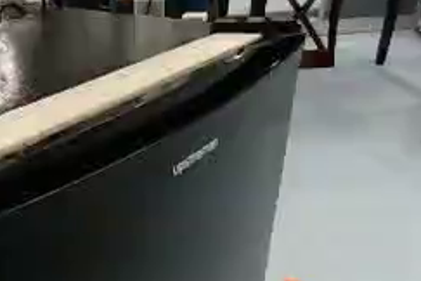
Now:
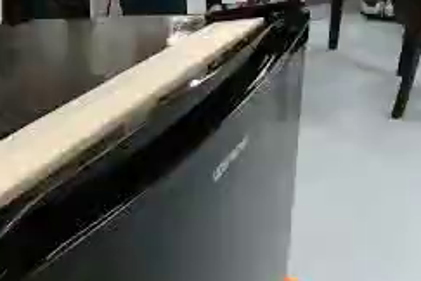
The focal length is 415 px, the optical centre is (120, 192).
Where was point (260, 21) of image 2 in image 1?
[256, 37]
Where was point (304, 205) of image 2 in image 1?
[314, 217]
